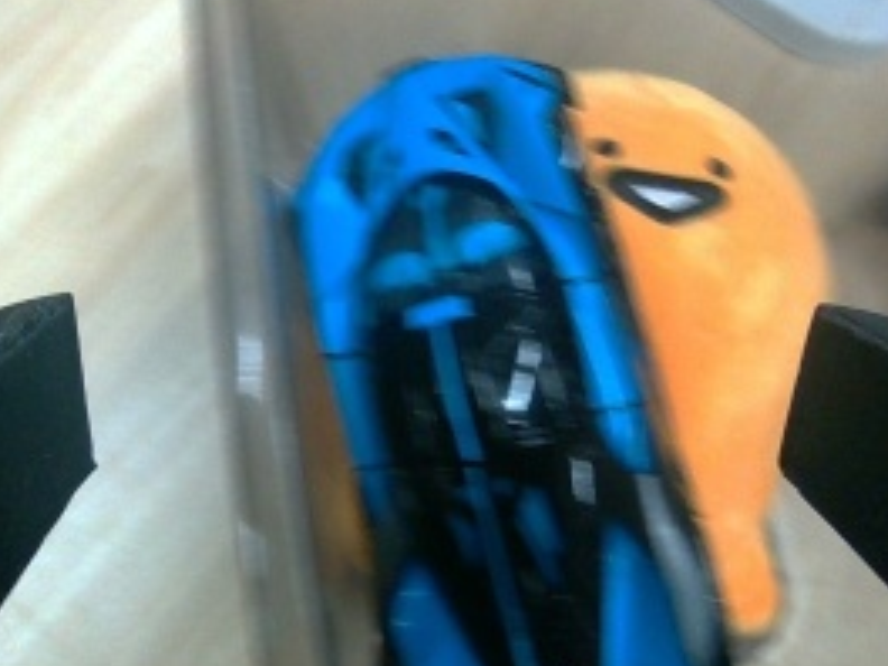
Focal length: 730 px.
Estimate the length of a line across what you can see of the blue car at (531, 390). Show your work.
Actual size ≈ 5.6 cm
Edge pixels: (345, 424), (636, 371)
Apparent size = √((636 − 345)² + (424 − 371)²) = 296 px
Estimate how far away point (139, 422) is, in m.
0.252
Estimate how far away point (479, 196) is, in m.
0.146
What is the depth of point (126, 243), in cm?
27.1
